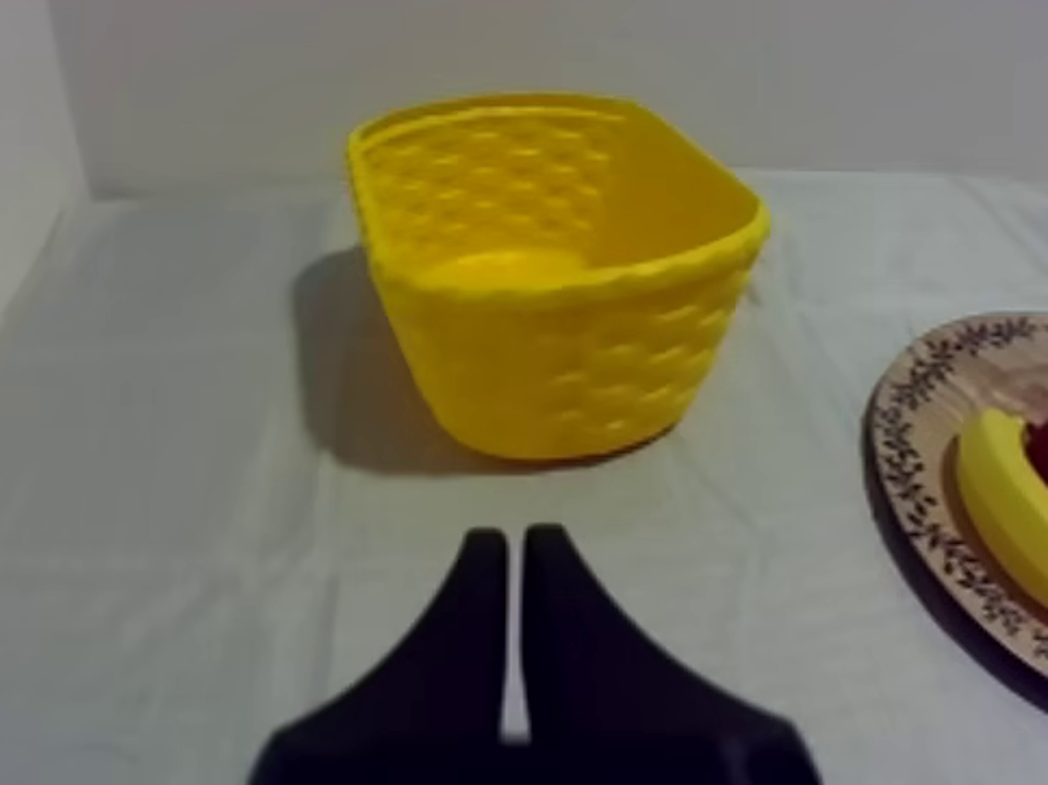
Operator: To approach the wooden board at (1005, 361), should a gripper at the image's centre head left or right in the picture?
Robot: right
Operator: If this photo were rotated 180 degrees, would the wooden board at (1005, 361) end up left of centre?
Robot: yes
